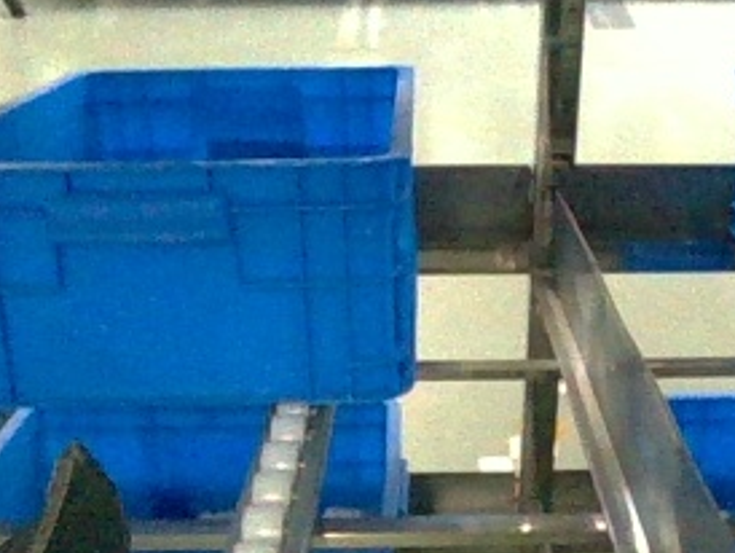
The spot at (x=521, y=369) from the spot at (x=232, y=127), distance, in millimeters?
382

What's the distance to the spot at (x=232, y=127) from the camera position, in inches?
42.1

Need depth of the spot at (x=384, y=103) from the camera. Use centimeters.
105.0

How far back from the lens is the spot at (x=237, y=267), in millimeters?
671

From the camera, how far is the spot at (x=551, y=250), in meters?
1.029

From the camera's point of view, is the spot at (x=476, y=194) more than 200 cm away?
No

